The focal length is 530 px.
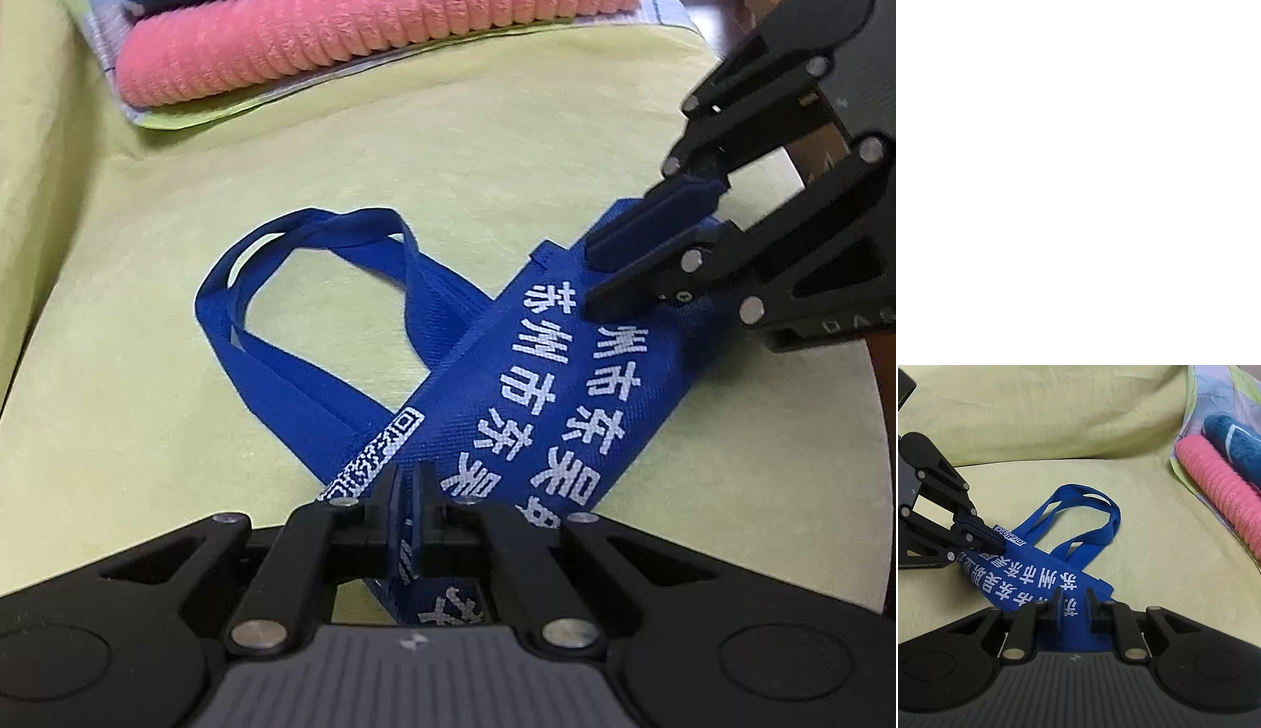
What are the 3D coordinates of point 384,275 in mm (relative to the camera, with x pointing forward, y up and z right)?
(250, 43, -30)

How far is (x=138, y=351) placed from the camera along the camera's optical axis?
279 millimetres

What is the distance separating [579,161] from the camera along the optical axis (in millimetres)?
267

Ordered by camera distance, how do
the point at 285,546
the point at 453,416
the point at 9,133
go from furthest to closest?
the point at 9,133 > the point at 453,416 > the point at 285,546

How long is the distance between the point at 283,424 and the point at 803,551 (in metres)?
0.20

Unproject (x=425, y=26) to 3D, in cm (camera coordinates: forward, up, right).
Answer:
(37.0, 27.6, -1.4)

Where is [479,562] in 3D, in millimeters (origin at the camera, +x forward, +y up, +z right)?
(101, -40, 7)

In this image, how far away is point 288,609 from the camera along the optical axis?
0.07m

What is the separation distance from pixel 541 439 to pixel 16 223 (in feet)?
1.45

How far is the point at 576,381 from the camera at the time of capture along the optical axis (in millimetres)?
176

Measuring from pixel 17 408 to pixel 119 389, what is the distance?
0.14 m

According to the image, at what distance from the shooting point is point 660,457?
0.588 feet

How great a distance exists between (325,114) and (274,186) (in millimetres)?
101

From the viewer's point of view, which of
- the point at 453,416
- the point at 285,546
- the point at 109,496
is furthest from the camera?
the point at 109,496

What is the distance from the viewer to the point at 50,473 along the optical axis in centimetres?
25.5

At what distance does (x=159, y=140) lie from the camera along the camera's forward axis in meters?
0.46

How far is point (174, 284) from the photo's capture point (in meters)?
0.30

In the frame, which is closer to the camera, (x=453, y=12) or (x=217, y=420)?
(x=217, y=420)

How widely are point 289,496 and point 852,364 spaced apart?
239 millimetres

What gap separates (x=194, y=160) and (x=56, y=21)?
0.716ft

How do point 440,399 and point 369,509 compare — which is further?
point 440,399

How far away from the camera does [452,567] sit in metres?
0.10

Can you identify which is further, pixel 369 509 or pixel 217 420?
pixel 217 420
